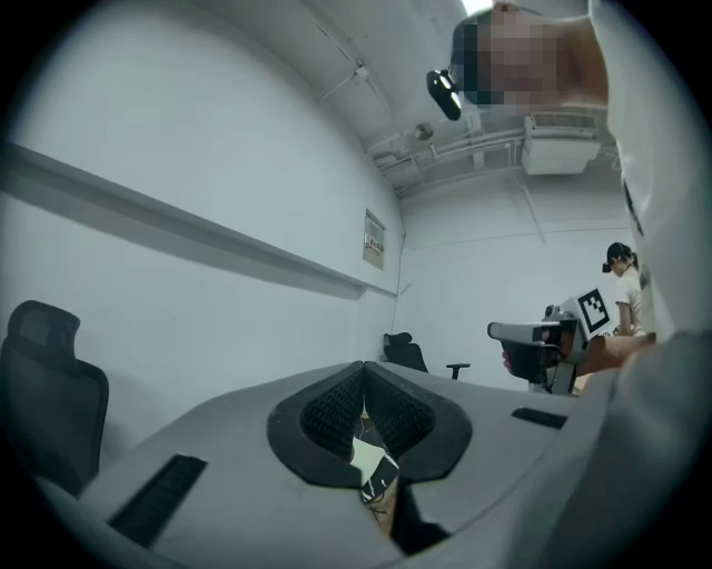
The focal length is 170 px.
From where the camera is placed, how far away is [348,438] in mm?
77

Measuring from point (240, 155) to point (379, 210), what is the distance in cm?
158.0

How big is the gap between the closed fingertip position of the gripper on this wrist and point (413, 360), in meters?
1.838

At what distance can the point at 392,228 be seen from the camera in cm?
219.2

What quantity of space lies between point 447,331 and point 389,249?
1.205 m

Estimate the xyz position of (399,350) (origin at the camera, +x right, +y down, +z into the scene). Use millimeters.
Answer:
(436, 730, 1701)

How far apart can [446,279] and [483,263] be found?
47.7 centimetres

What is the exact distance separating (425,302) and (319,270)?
137.4cm

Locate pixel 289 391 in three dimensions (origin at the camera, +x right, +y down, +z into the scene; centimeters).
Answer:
(-3.4, 5.4, 7.1)

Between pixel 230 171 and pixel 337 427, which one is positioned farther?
pixel 230 171

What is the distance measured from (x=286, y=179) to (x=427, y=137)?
4.854ft

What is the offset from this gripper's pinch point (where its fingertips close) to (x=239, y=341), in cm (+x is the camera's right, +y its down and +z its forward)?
(-63.4, 25.6, 63.3)

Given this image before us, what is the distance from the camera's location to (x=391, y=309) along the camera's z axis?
6.683 feet

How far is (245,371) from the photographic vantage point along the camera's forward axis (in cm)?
73.6

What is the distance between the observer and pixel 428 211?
2296 millimetres

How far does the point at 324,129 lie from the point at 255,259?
130.3cm

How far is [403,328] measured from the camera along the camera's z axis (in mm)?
2021

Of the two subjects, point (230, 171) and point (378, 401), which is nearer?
point (378, 401)

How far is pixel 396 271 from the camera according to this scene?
2.192 m

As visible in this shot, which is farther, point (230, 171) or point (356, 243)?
point (356, 243)

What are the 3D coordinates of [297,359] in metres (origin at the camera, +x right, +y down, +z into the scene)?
(-0.411, 0.512, 1.023)

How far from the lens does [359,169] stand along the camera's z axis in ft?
5.294

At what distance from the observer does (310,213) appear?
1042 mm

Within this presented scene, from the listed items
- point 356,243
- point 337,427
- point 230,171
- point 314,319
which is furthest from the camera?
point 356,243

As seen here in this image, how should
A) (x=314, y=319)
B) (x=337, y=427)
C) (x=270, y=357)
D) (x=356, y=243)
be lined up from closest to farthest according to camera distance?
(x=337, y=427), (x=270, y=357), (x=314, y=319), (x=356, y=243)

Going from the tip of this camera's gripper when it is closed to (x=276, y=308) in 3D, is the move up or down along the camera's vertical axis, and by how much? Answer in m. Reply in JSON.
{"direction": "down", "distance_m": 0.101}

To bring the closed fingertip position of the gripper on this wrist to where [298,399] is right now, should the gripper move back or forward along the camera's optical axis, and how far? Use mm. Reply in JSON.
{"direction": "back", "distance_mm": 45}
